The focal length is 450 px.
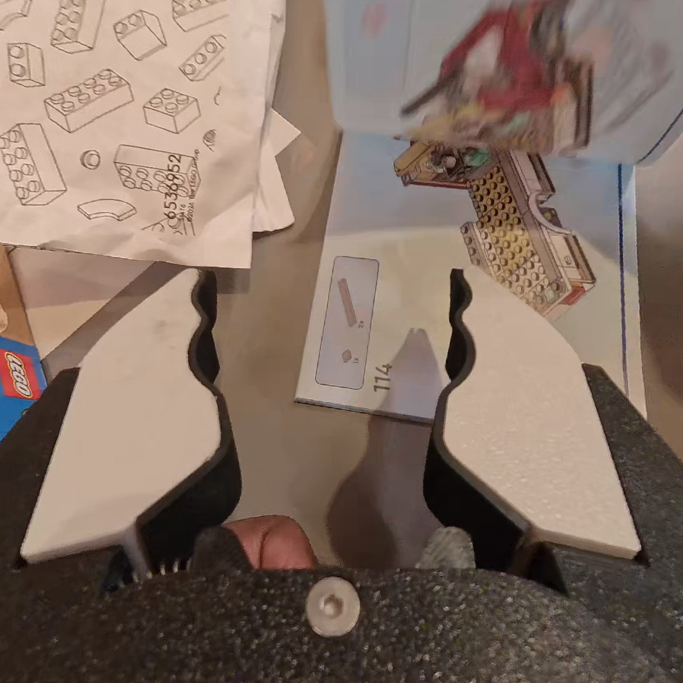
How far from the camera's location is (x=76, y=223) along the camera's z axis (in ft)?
0.517

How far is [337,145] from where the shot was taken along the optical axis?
0.658ft

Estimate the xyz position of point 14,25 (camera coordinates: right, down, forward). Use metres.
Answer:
(-0.120, -0.116, 0.152)

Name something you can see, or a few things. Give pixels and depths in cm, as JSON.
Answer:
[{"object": "white sheet", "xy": [126, 46], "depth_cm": 15.9}]

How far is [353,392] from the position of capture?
17.6cm

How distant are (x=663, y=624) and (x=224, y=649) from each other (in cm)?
5.0

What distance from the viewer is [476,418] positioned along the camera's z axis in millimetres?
79

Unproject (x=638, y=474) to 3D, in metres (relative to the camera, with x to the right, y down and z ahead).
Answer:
(0.045, 0.020, 0.071)

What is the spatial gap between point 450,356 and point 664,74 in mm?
115

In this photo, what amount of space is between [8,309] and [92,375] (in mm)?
141

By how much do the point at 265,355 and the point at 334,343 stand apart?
1.11 inches

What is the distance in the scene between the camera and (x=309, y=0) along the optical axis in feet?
0.716

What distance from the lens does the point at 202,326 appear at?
0.324 feet

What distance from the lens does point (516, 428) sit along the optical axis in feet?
0.254

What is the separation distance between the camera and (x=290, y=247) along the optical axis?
0.629 feet
